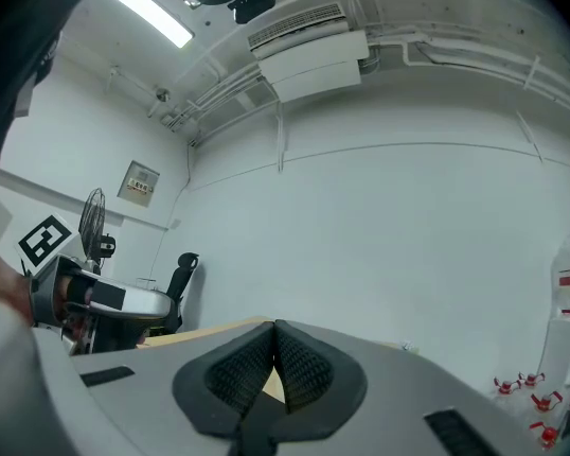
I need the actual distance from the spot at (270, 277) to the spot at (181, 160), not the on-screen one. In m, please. Approx. 2.323 m.
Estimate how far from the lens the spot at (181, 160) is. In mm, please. Approx. 2173 mm.
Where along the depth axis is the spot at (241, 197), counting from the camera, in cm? Approx. 158.7 cm.
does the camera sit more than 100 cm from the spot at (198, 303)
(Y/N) Y.
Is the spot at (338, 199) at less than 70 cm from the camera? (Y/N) N.
